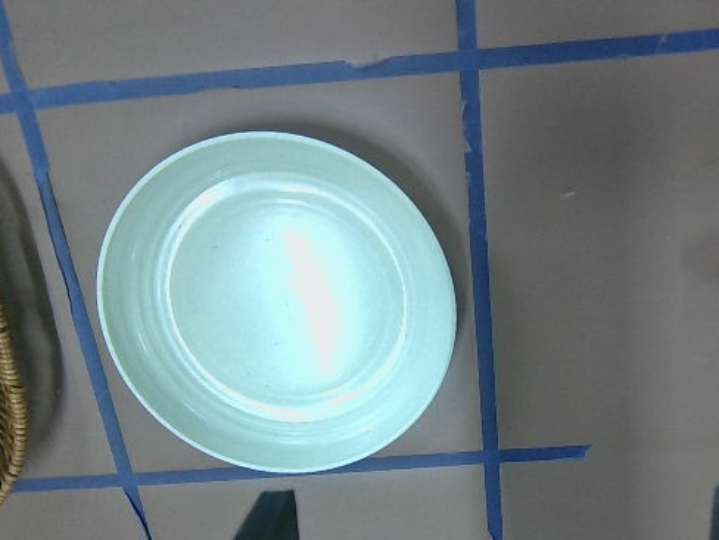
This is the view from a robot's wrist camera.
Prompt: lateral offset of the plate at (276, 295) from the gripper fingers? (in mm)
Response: Left: 119 millimeters

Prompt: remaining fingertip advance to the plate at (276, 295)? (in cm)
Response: 24.1 centimeters

